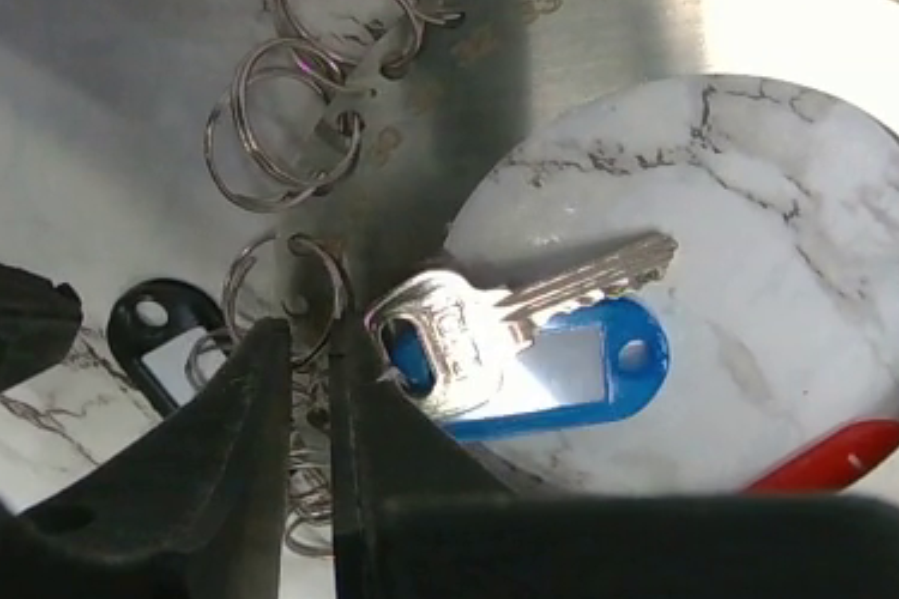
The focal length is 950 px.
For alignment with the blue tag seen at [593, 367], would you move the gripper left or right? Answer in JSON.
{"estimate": "right"}

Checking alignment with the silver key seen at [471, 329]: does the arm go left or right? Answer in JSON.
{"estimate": "right"}

